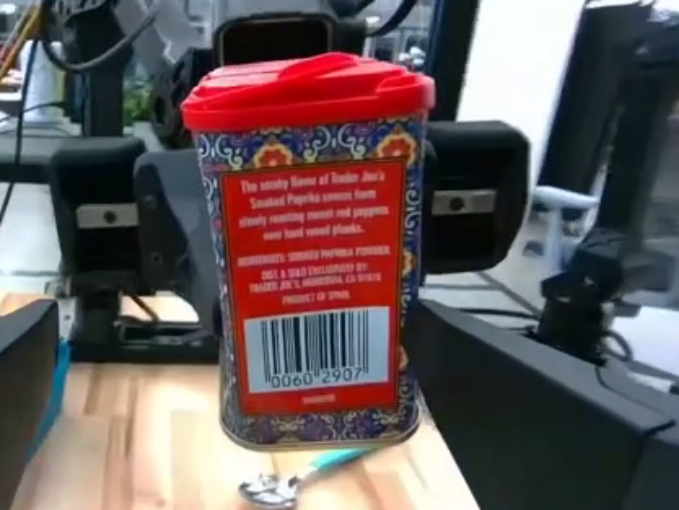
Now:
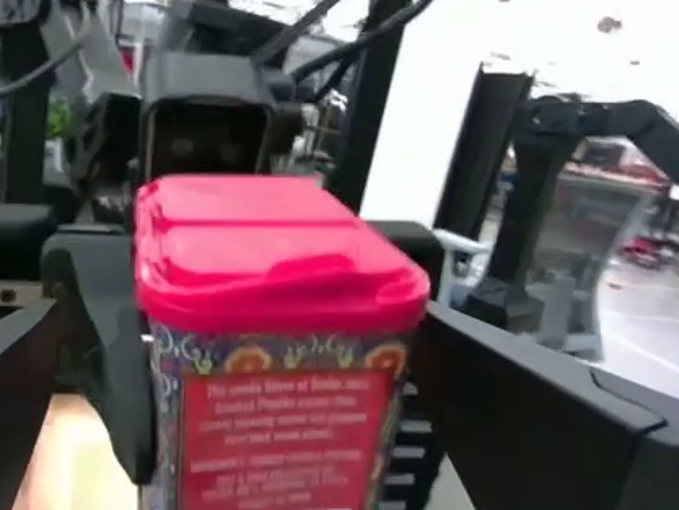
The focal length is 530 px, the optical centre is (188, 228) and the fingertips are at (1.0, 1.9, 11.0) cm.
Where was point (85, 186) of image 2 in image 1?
[173, 143]
